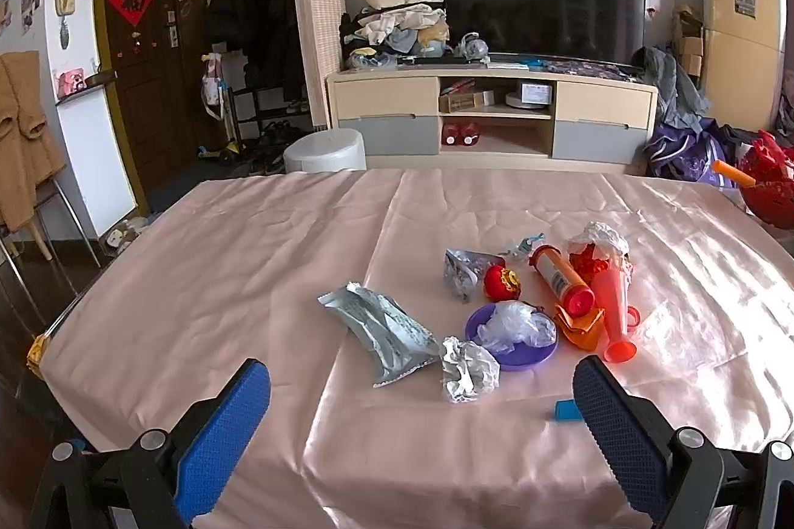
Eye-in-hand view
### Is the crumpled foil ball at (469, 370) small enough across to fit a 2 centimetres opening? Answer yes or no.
No.

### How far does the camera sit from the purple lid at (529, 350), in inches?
11.1 inches.

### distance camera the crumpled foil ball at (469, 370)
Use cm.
26.0 centimetres.

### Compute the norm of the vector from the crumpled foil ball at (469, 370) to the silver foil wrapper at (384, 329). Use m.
0.080 metres.

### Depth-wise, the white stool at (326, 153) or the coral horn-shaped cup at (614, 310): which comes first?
The coral horn-shaped cup.

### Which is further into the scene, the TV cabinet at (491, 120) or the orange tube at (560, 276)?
The TV cabinet.

